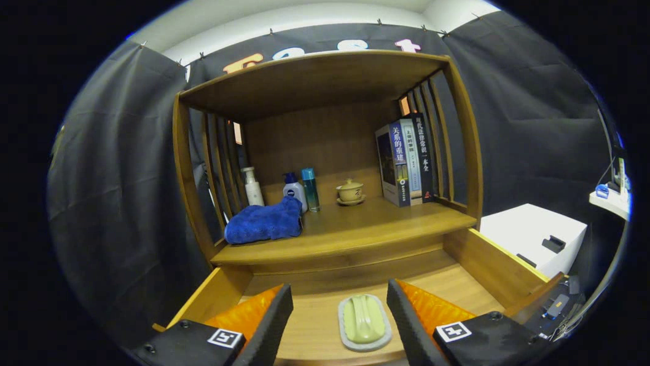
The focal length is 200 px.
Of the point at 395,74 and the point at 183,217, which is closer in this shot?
the point at 395,74

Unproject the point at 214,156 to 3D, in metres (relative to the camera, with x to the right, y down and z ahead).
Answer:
(-0.279, -0.084, 0.450)

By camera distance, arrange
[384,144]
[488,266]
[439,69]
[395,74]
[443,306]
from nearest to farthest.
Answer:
[443,306], [488,266], [439,69], [395,74], [384,144]

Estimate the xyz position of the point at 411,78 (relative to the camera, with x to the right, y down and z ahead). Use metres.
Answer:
(0.215, -0.321, 0.421)

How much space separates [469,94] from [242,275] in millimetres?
1487

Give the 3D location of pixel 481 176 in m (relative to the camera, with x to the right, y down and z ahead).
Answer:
(0.293, -0.024, 0.297)

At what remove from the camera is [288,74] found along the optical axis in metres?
0.360

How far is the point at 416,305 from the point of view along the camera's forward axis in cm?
8.8

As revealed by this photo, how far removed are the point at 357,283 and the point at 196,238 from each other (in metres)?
0.351

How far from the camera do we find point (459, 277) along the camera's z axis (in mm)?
299

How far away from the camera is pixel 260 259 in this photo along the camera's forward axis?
32.7cm

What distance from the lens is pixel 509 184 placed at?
0.897 metres

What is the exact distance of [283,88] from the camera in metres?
0.437

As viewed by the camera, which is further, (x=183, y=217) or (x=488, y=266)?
(x=183, y=217)

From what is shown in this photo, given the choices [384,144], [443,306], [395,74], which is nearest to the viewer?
[443,306]

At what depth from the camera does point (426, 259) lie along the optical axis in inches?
15.86

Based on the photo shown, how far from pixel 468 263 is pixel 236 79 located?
63.9 centimetres

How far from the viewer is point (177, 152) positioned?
1.030 ft

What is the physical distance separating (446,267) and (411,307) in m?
0.364

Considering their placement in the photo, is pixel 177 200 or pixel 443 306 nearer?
pixel 443 306

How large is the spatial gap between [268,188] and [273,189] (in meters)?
0.019

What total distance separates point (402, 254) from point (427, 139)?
0.351 m

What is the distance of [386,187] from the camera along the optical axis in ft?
1.991
